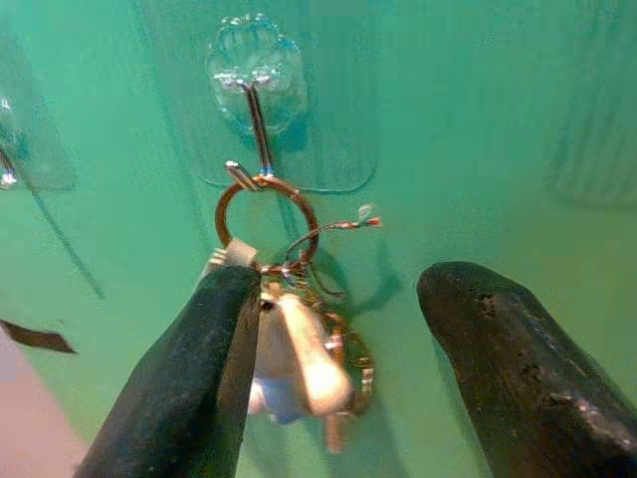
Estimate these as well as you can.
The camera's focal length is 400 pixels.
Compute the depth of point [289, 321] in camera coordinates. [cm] Roughly 11.5 centimetres from the viewpoint.
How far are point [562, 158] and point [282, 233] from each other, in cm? I'd say 7.5 centimetres.
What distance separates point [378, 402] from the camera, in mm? I'd say 140 millimetres.
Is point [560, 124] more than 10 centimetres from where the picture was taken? no
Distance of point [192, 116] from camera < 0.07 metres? no
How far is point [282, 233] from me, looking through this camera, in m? Close to 0.121 metres.
